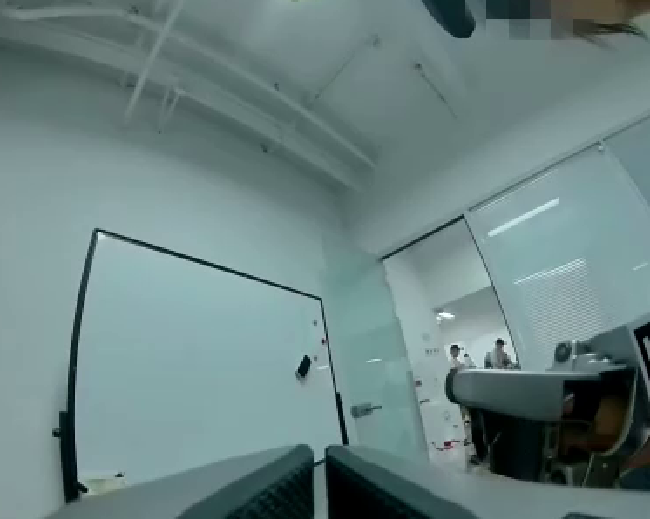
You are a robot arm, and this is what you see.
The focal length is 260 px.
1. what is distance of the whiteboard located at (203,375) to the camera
712 millimetres
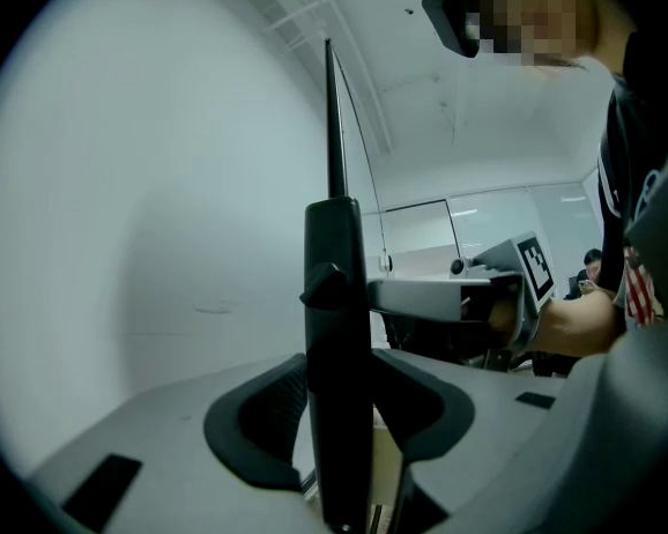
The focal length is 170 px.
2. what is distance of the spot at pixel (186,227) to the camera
379 millimetres
